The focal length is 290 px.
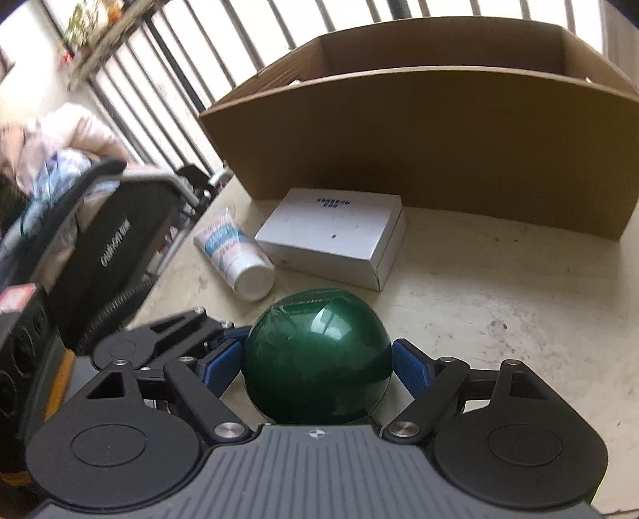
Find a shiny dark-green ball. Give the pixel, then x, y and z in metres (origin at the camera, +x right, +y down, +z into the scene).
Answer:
(320, 331), at (0.002, 0.021, 0.105)

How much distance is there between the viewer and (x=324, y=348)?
4.00 inches

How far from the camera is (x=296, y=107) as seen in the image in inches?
7.68

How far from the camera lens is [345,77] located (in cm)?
16.0

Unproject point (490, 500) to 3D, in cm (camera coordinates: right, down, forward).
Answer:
(2.9, 3.8, 3.2)

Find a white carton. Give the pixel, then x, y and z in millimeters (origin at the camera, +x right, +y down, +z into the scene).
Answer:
[332,232], at (11, -27, 198)

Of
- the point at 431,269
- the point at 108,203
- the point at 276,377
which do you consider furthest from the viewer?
the point at 108,203

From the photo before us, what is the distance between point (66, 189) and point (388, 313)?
1.535ft

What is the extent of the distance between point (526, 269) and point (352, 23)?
0.711 meters

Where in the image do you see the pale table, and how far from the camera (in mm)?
[499,300], 162 mm

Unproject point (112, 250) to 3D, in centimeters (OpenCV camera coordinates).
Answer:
(-33.7, -3.8, 40.9)

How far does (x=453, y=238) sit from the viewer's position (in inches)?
7.95

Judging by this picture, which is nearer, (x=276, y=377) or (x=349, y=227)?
(x=276, y=377)

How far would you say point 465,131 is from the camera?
0.153m

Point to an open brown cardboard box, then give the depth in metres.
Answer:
(439, 140), 0.169 metres

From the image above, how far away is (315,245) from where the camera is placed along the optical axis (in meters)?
0.195

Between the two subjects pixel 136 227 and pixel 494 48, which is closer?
pixel 494 48

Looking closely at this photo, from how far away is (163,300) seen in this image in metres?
0.271

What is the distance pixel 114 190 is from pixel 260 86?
30.7 cm

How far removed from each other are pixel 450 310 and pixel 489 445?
13.4 centimetres

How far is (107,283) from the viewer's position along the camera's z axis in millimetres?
401
